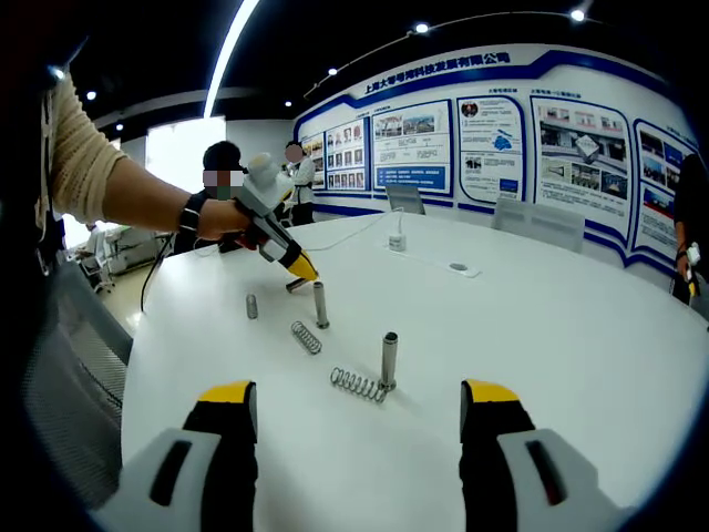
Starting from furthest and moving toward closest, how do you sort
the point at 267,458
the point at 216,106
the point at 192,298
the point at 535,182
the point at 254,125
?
the point at 254,125 > the point at 216,106 > the point at 535,182 > the point at 192,298 > the point at 267,458

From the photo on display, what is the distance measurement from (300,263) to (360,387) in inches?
7.90

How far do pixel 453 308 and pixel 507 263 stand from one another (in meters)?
0.300

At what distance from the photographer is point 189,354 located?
0.704 feet

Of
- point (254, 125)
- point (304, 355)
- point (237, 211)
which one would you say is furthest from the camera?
point (254, 125)

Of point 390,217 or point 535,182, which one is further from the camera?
point 535,182

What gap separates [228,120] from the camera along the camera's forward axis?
3.287 m

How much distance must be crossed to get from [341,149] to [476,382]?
3.679 m

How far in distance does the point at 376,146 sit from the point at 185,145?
3.391m

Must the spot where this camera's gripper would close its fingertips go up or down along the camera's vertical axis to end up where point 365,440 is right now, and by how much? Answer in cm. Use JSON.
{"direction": "down", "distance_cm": 6.2}

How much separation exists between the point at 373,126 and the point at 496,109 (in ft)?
5.368

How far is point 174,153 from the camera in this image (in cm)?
275.6

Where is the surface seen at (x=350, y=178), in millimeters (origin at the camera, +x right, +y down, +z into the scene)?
(-133, -1398, 3287)

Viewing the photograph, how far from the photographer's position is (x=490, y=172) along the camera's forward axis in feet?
5.695

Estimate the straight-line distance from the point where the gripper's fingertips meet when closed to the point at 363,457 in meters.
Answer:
0.068

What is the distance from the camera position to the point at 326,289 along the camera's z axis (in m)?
0.383

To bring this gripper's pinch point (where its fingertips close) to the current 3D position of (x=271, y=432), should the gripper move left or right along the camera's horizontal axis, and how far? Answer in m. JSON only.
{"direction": "left", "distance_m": 0.072}

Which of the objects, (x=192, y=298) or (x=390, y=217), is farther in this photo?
(x=390, y=217)

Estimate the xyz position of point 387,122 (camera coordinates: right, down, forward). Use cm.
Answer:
(33.7, -184.2, 242.9)

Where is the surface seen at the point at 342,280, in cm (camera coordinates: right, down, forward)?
(-3.0, 1.4, 41.5)

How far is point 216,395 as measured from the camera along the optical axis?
0.111m

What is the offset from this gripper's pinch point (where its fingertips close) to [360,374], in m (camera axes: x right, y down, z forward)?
(-0.003, 0.035, 0.084)

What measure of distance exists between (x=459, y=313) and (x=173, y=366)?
1.229ft

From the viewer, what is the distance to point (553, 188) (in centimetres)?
131.4

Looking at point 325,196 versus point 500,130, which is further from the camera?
point 325,196

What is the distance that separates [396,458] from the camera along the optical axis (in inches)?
4.94

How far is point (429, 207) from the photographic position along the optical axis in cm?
241.6
